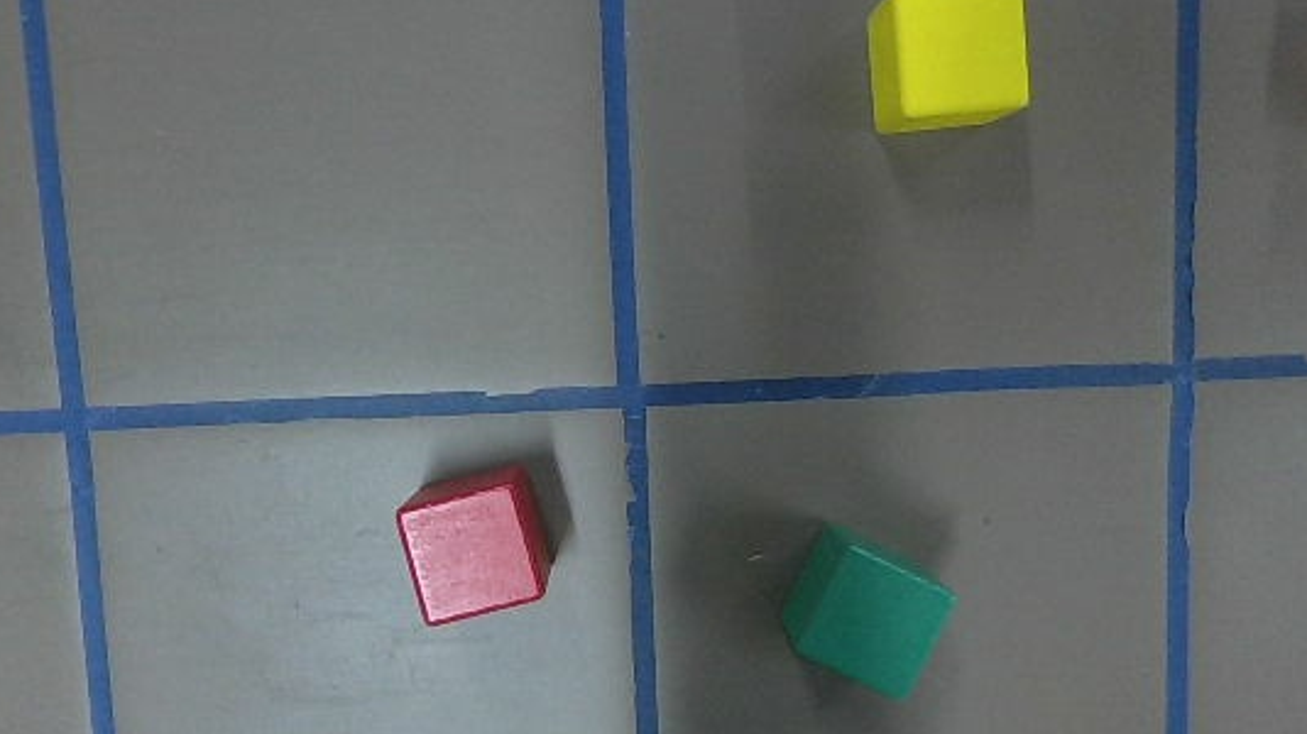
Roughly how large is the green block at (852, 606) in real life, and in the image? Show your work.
Real size: about 5.9 cm
Edges: (799, 580), (933, 647)
Size in the image = sqrt((933 - 799)^2 + (647 - 580)^2) = 150 px
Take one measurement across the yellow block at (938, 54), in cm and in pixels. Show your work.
Real size: about 5.9 cm
Edges: (869, 61), (1025, 47)
Size in the image = sqrt((1025 - 869)^2 + (61 - 47)^2) = 157 px
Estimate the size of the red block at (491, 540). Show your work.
Real size: about 5.3 cm
Edges: (409, 561), (542, 528)
Size in the image = sqrt((542 - 409)^2 + (561 - 528)^2) = 137 px
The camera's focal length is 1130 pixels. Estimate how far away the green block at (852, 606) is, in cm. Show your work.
Depth = focal length * real size / size in the image = 1130 * 5.9 / 150 = 44.4 cm
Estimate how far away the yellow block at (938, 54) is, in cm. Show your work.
Depth = focal length * real size / size in the image = 1130 * 5.9 / 157 = 42.5 cm
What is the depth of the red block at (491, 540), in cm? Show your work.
Depth = focal length * real size / size in the image = 1130 * 5.3 / 137 = 43.7 cm
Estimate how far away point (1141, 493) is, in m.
0.497
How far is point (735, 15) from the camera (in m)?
0.471
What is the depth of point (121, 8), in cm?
46.3
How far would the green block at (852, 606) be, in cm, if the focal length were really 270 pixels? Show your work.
Depth = focal length * real size / size in the image = 270 * 5.9 / 150 = 10.6 cm
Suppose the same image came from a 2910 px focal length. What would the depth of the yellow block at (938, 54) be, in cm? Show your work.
Depth = focal length * real size / size in the image = 2910 * 5.9 / 157 = 109.4 cm
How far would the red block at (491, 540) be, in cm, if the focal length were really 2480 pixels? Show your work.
Depth = focal length * real size / size in the image = 2480 * 5.3 / 137 = 95.9 cm
